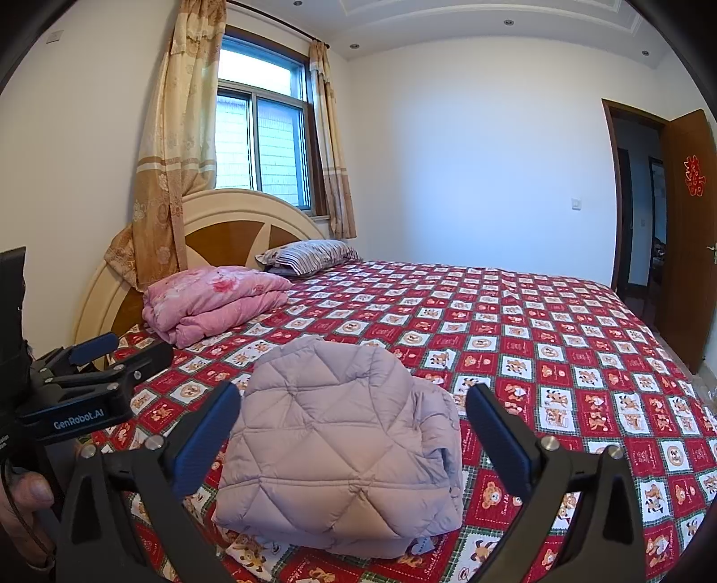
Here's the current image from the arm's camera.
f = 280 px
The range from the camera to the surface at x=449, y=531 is 7.7 inches.
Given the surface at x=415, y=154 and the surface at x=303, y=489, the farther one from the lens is the surface at x=415, y=154.
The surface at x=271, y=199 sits 62.6 inches from the camera.
